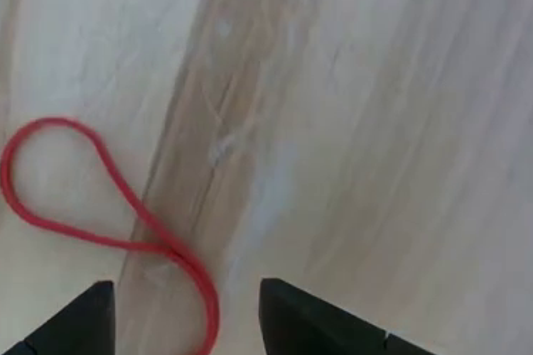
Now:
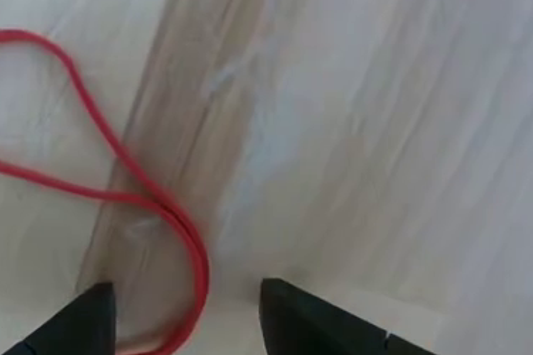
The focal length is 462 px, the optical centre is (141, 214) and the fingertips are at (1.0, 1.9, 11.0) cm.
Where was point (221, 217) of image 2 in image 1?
[229, 262]
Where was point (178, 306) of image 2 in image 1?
[194, 336]
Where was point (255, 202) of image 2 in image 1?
[255, 249]
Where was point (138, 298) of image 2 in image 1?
[159, 331]
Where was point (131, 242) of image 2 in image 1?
[152, 283]
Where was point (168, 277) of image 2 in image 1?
[184, 313]
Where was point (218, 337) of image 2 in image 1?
out of view
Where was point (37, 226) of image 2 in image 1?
[74, 272]
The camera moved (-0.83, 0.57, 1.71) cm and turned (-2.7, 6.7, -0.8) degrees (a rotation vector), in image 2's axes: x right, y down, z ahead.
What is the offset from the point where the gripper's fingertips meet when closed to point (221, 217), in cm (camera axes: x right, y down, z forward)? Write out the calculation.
Same point in image 1: (229, 262)
Lens distortion: small
Without the rotation = (229, 262) rotated by (2.7, -6.7, 0.8) degrees = (173, 240)
Disparity in x = 173 - 221 = -48 px
Pixels from centre = 173 - 141 = 32 px
Depth = (focal length * move right - pixels from centre * move ahead) / disparity = (462 * (-0.83) - 32 * 1.71) / (-48) = (-383.46 - 54.72) / (-48) = -438.18 / (-48) = 9.1 cm
Right of the camera = (x - centre x) * depth / focal length = (221 - 141) * 9.1 / 462 = 1.6 cm
Down from the camera = (y - centre y) * depth / focal length = (217 - 214) * 9.1 / 462 = 0.1 cm
Offset = (right, down, depth) - fingertips = (1.6, 0.1, 9.1) - (1.0, 1.9, 11.0) = (0.6, -1.8, -1.9) cm
Between the fingers? no
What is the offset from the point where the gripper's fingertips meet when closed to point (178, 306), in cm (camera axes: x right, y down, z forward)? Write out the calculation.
Same point in image 1: (194, 336)
Lens distortion: small
Without the rotation = (194, 336) rotated by (2.7, -6.7, 0.8) degrees = (138, 313)
Disparity in x = 138 - 178 = -40 px
Pixels from centre = 138 - 141 = -3 px
Depth = (focal length * move right - pixels from centre * move ahead) / disparity = (462 * (-0.83) - (-3) * 1.71) / (-40) = (-383.46 - (-5.13)) / (-40) = -378.33 / (-40) = 9.5 cm
Right of the camera = (x - centre x) * depth / focal length = (178 - 141) * 9.5 / 462 = 0.8 cm
Down from the camera = (y - centre y) * depth / focal length = (306 - 214) * 9.5 / 462 = 1.9 cm
Offset = (right, down, depth) - fingertips = (0.8, 1.9, 9.5) - (1.0, 1.9, 11.0) = (-0.2, 0.0, -1.5) cm
Between the fingers? yes
